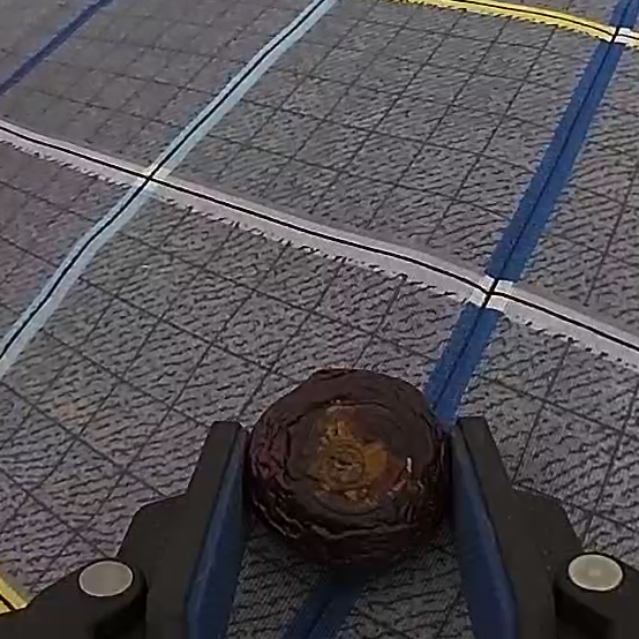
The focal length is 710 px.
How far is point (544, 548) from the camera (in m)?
0.085
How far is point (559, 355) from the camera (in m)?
0.139
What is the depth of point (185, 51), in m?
0.240
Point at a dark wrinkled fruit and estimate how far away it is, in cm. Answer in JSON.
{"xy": [350, 468], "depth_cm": 11.0}
